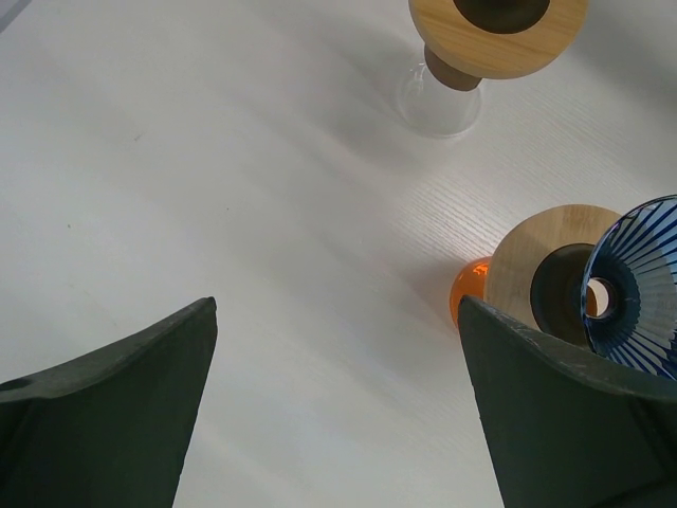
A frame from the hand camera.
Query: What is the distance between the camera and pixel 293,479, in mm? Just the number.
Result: 369
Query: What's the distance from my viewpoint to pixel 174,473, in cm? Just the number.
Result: 11.2
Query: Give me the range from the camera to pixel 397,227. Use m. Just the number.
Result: 0.399
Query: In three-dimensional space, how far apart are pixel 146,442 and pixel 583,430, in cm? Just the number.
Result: 9.3
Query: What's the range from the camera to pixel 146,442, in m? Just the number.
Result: 0.096
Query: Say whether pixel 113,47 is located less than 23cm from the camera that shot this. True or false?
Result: False.
